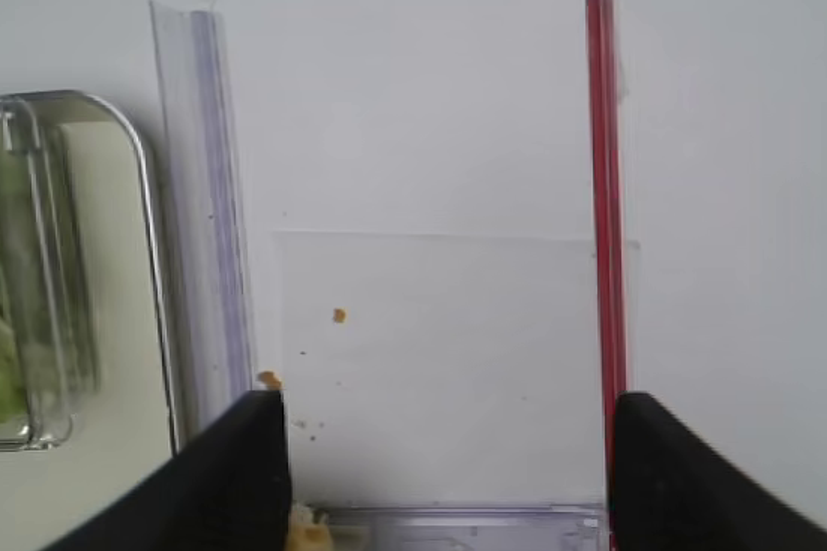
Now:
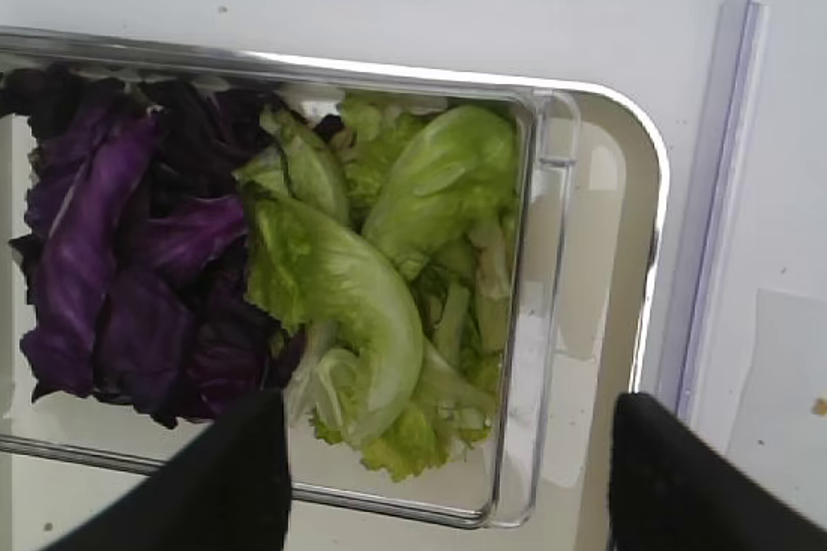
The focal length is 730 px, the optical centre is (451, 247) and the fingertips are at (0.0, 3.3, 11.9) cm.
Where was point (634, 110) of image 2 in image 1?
[104, 104]
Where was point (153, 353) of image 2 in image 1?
out of view
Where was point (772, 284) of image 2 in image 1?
[281, 226]
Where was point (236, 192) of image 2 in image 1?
out of view
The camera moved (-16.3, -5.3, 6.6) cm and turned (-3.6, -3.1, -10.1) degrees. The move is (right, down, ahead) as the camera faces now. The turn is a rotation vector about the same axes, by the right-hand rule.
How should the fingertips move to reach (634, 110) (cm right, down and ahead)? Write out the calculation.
Same point in image 1: (104, 104)
Lens distortion: small
With the camera's turn undone = (104, 104) rotated by (3.6, 3.1, 10.1) degrees = (180, 5)
Parallax in x = 180 - 634 = -454 px
Pixels from centre = 180 - 451 = -271 px
Depth = (focal length * move right - pixels from centre * move ahead) / parallax = (730 * (-16.3) - (-271) * 6.6) / (-454) = (-11899 - (-1788.6)) / (-454) = -10110.4 / (-454) = 22.3 cm
Right of the camera = (x - centre x) * depth / focal length = (634 - 451) * 22.3 / 730 = 5.6 cm
Down from the camera = (y - centre y) * depth / focal length = (110 - 247) * 22.3 / 730 = -4.2 cm
From the fingertips = (right, down, depth) - fingertips = (5.6, -4.2, 22.3) - (0.0, 3.3, 11.9) = (5.6, -7.5, 10.4) cm
Between the fingers? no
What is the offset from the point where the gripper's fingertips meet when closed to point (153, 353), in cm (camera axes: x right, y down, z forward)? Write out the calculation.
Same point in image 1: out of view, so can't triangulate
Depth by eye: about 25.3 cm
Right of the camera = (x - centre x) * depth / focal length = (153 - 451) * 25.3 / 730 = -10.3 cm
Down from the camera = (y - centre y) * depth / focal length = (353 - 247) * 25.3 / 730 = 3.7 cm
From the fingertips = (right, down, depth) - fingertips = (-10.3, 3.7, 25.3) - (0.0, 3.3, 11.9) = (-10.3, 0.4, 13.4) cm
Between the fingers? no
